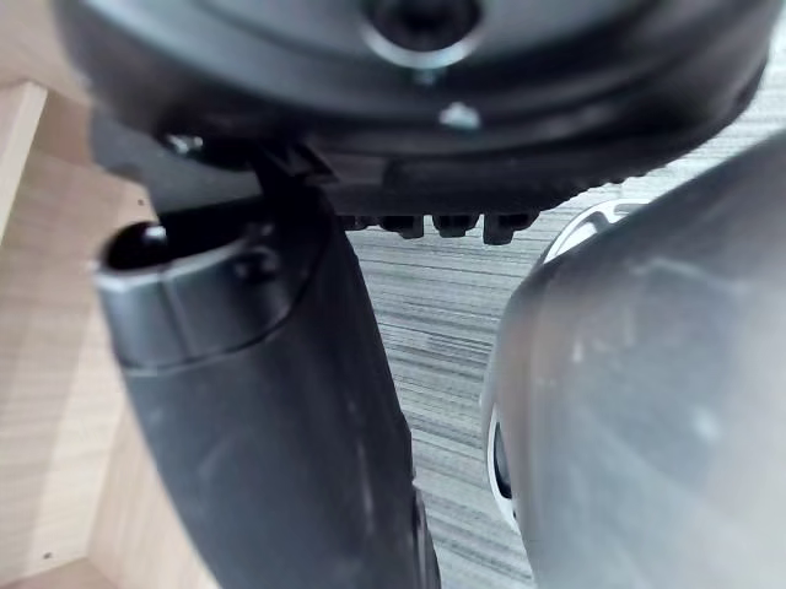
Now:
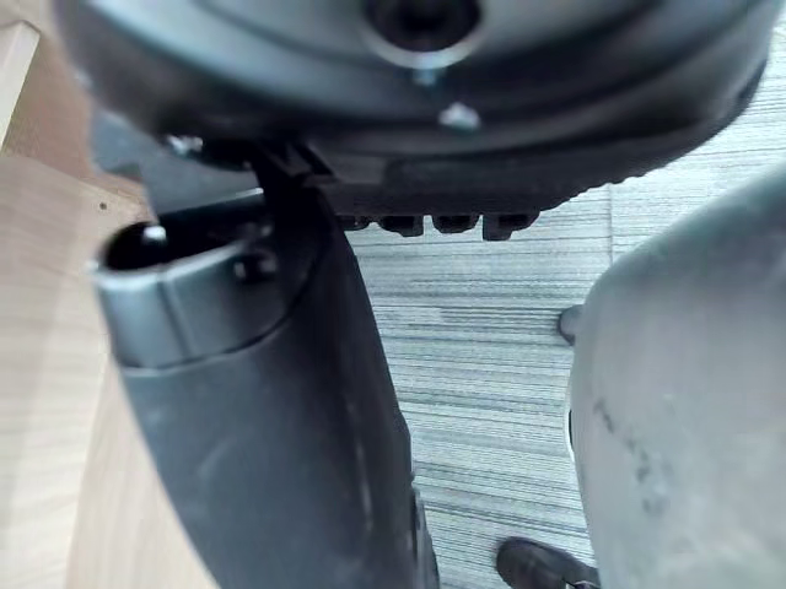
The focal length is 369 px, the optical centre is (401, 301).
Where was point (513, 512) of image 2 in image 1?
[462, 529]
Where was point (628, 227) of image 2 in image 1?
hidden
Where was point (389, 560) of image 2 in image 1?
on the gripper
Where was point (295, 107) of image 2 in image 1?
on the gripper
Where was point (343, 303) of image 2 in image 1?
on the gripper
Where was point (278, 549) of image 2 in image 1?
on the gripper
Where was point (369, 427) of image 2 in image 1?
on the gripper
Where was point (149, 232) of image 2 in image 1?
on the gripper
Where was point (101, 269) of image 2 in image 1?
on the gripper
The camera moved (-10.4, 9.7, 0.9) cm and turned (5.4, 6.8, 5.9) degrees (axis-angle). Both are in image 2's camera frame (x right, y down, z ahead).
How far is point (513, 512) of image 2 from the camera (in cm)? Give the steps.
Match in image 1: (462, 529)
Lens distortion: small
Without the rotation = (462, 529) rotated by (-5.4, -6.8, -5.9) degrees = (446, 570)
Shift in x = 446 - 513 = -67 px
Pixels from centre = 446 - 401 = 45 px
Depth = (focal length × move right - pixels from centre × move ahead) / shift = (369 × (-10.4) - 45 × 0.9) / (-67) = (-3837.6 - 40.5) / (-67) = -3878.1 / (-67) = 57.9 cm
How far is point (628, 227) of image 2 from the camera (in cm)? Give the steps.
Match in image 1: hidden, so can't triangulate
Depth ≈ 59.3 cm
